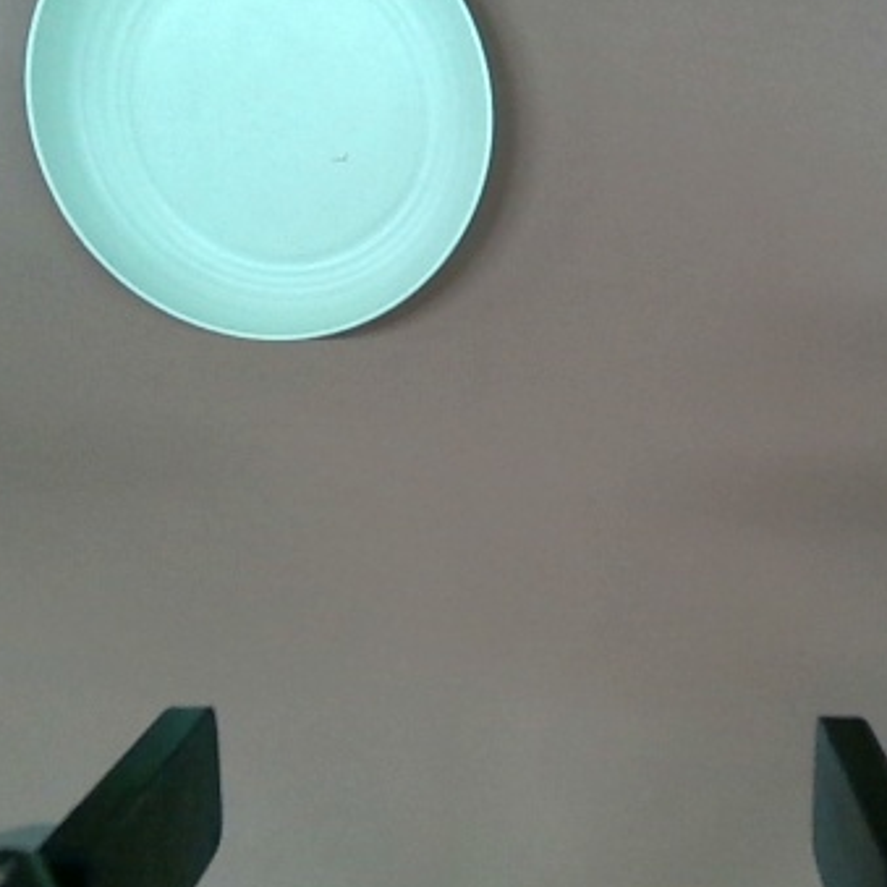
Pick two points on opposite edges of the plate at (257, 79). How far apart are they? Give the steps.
Real span ≈ 22.6 cm
Edges: (27, 99), (490, 99)
Span in the image = 490 - 27 = 463 px
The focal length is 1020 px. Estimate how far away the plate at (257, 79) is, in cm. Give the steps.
Depth = focal length · real span / span in the image = 1020 · 22.6 / 463 = 49.8 cm
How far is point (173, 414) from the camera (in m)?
0.55
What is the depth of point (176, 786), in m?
0.14
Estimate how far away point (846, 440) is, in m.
0.54
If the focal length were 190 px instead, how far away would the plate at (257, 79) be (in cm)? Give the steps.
Depth = focal length · real span / span in the image = 190 · 22.6 / 463 = 9.3 cm
